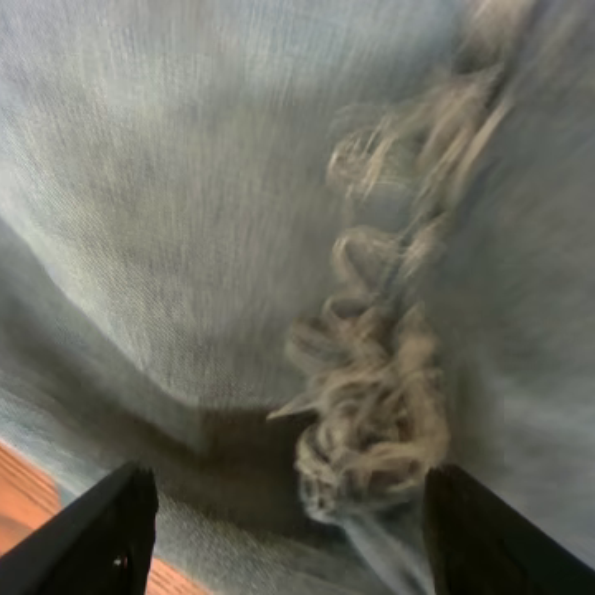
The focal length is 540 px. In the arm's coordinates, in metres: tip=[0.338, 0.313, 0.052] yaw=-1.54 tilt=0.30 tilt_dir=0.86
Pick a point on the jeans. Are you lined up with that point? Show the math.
Jeans: at (139, 222)
Spot straight below the gripper: (330, 384)
Error right in the picture ≈ -0.052 m
Error up in the picture ≈ 0.042 m
Picture right, in the arm's axes = (cos(yaw), sin(yaw)) = (cos(-1.54), sin(-1.54)) = (0.031, -1.000)
Picture up, in the arm's axes = (-sin(yaw), cos(yaw)) = (1.000, 0.031)
Move = error right * picture right + error up * picture up = -0.052 * (0.031, -1.000) + 0.042 * (1.000, 0.031) = (0.040, 0.053) m
Target = tip + move = (0.338, 0.313) + (0.040, 0.053) = (0.378, 0.366) m
Length of the move = sqrt(0.040^2 + 0.053^2) = 0.066 m
Lined up (within 0.02 m)? 0.066 >= 0.02, so no
